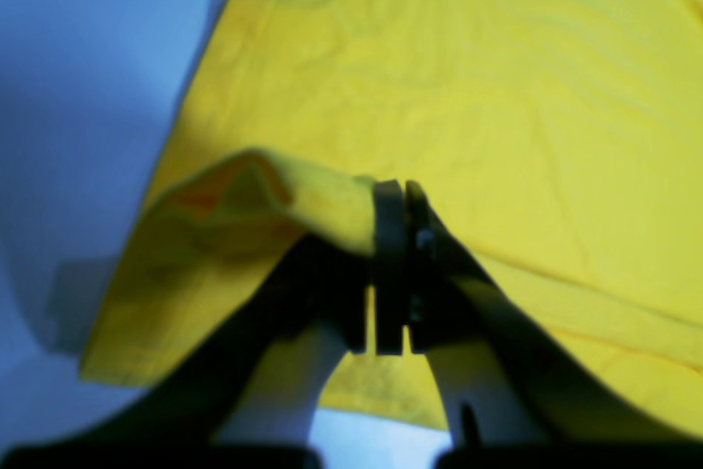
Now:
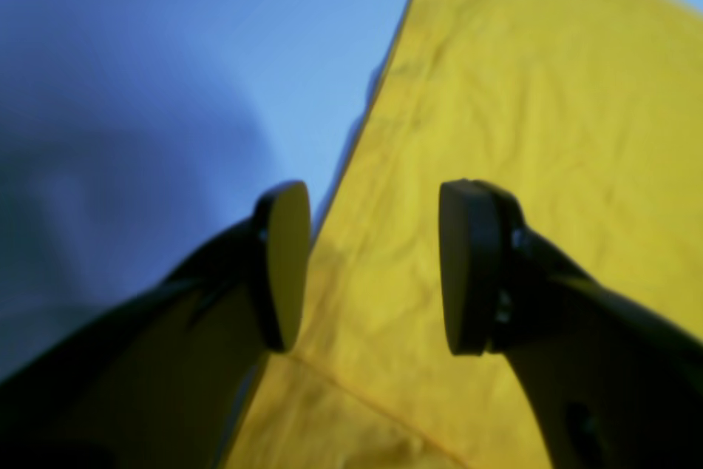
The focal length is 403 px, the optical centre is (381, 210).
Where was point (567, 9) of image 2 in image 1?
[415, 31]
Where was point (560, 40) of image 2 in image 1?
[409, 61]
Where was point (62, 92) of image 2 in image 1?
out of view
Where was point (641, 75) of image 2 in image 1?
[481, 100]
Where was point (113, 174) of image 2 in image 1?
out of view
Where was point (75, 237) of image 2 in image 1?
out of view
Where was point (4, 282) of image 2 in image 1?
out of view
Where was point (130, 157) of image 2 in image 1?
out of view
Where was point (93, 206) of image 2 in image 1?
out of view
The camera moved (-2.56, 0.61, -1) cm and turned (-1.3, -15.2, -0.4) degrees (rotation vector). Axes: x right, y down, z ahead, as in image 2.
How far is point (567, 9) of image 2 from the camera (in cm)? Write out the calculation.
In image 1: (415, 31)
Lens distortion: small
Without the rotation = (415, 31) rotated by (1.3, 15.2, 0.4) degrees = (530, 9)
Disparity in x = 530 - 567 = -37 px
Pixels from centre = 530 - 381 = 149 px
Depth = (focal length * move right - pixels from centre * move ahead) / disparity = (403 * (-2.56) - 149 * (-1)) / (-37) = (-1031.68 - (-149)) / (-37) = -882.68 / (-37) = 23.9 cm
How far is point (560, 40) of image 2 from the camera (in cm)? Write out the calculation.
In image 1: (409, 61)
Lens distortion: small
Without the rotation = (409, 61) rotated by (1.3, 15.2, 0.4) degrees = (523, 42)
Disparity in x = 523 - 560 = -37 px
Pixels from centre = 523 - 381 = 142 px
Depth = (focal length * move right - pixels from centre * move ahead) / disparity = (403 * (-2.56) - 142 * (-1)) / (-37) = (-1031.68 - (-142)) / (-37) = -889.68 / (-37) = 24.0 cm
